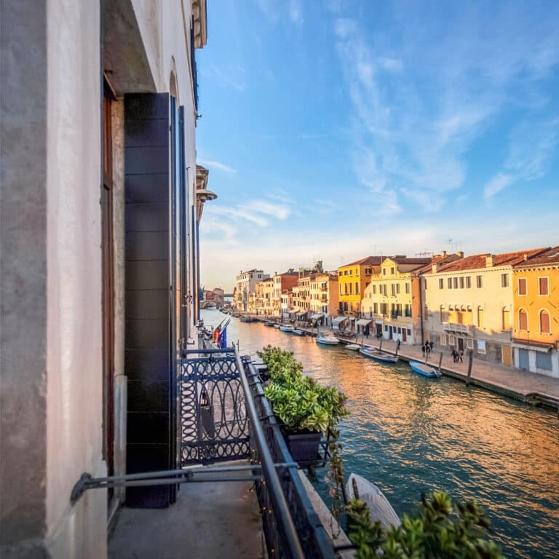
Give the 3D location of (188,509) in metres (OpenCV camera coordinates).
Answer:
(-0.85, 2.15, 3.30)

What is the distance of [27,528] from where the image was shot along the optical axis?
1.22m

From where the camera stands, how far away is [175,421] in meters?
3.49

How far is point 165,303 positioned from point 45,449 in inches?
90.0

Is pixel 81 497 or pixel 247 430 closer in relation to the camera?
pixel 81 497

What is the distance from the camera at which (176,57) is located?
6.25 metres

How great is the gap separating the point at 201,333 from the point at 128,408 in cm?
1574

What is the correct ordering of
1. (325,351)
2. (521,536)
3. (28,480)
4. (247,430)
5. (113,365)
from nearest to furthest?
1. (28,480)
2. (113,365)
3. (247,430)
4. (521,536)
5. (325,351)

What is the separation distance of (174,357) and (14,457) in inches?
92.7

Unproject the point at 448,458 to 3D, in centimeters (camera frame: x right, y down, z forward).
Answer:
(673, 717, 1409)

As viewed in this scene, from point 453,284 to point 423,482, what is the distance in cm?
2172

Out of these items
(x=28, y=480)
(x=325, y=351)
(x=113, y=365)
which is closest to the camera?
(x=28, y=480)

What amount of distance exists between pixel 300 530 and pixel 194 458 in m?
2.78

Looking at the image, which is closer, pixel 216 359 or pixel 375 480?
pixel 216 359

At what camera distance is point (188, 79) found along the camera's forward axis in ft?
32.2

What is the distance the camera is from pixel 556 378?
21.3m

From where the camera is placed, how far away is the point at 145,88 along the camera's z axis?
3.49 meters

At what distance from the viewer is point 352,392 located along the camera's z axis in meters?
22.9

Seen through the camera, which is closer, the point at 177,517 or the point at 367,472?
the point at 177,517

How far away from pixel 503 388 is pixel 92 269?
2390 cm

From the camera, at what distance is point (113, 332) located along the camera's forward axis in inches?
126

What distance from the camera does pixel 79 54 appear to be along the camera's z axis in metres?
1.53

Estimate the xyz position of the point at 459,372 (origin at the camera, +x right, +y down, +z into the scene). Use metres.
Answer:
(12.37, 6.37, 24.20)
